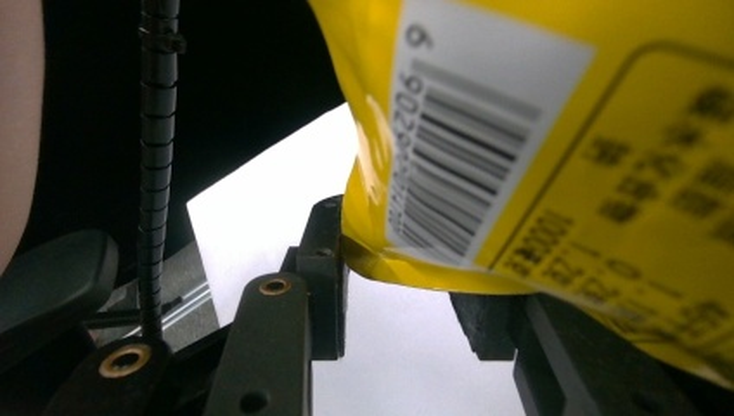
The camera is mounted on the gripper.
* **farther from lens, point (416, 349) or point (144, 375):** point (416, 349)
* **point (87, 305) z distance from camera:** 24.2 centimetres
* **range to point (431, 316):** 22.6 centimetres
* **point (25, 300) z-depth:** 23.7 centimetres
* **distance from point (25, 300) to point (431, 316):** 25.6 centimetres
* **estimated depth of point (56, 248):** 27.6 centimetres
